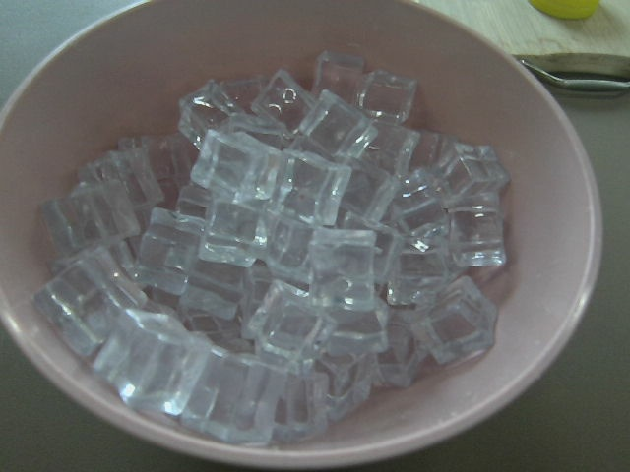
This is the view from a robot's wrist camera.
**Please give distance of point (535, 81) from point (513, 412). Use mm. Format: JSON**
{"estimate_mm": 144}

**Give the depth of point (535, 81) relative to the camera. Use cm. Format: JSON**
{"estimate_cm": 17.9}

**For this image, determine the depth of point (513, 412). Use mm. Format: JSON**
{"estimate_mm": 208}

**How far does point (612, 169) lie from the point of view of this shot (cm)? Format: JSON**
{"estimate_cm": 29.4}

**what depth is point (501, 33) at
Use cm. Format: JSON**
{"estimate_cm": 33.7}

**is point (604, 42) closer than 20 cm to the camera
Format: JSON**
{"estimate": false}

